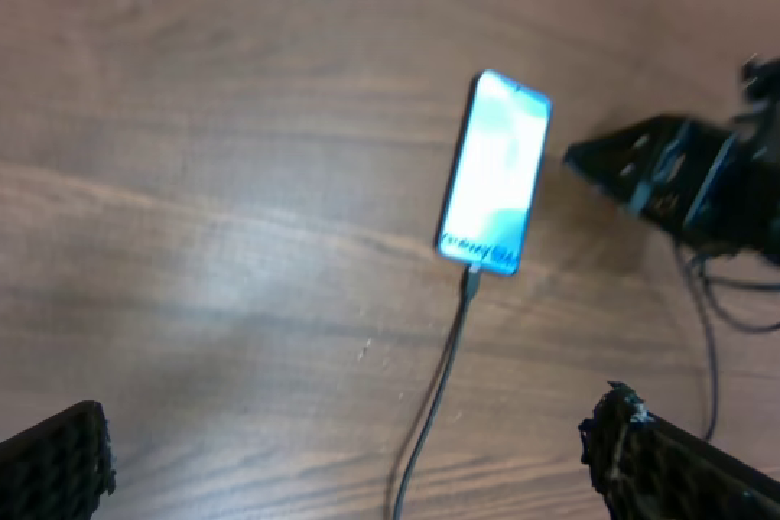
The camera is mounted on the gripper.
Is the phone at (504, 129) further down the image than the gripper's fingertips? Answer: No.
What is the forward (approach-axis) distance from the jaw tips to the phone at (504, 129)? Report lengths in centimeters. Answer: Roughly 32.4 centimeters ahead of the tips.
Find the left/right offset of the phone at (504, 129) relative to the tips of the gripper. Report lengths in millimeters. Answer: 138 millimeters right.
